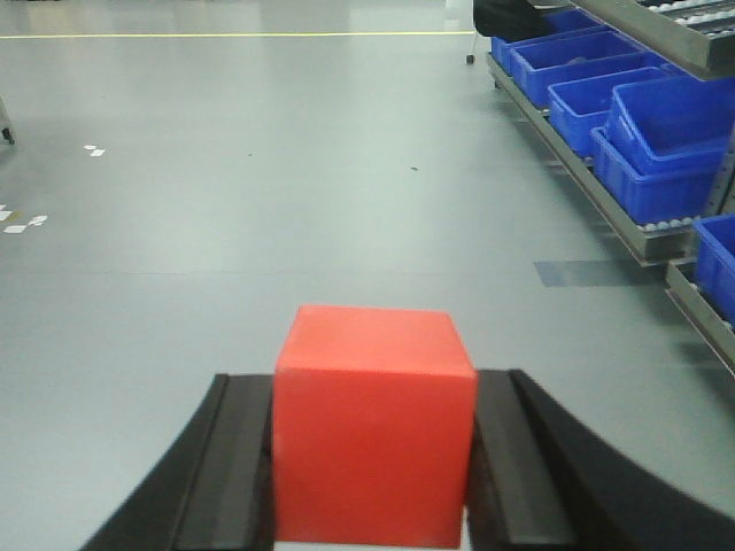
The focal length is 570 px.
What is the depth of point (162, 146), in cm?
266.0
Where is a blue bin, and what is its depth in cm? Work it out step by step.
Location: (662, 195)
Endpoints: (594, 166), (703, 207)
Span in the image = sqrt((703 - 594)**2 + (207 - 166)**2) = 116 px
Actual span ~ 31.1 cm
Distance = focal length * actual span / span in the image = 570 * 31.1 / 116 = 152.8 cm
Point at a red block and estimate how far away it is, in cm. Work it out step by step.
Location: (376, 389)
Endpoints: (274, 422), (471, 431)
Span in the image = sqrt((471 - 274)**2 + (431 - 422)**2) = 197 px
Actual span ~ 3.6 cm
Distance = focal length * actual span / span in the image = 570 * 3.6 / 197 = 10.4 cm
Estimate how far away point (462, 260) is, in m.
1.855
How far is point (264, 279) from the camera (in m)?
1.789
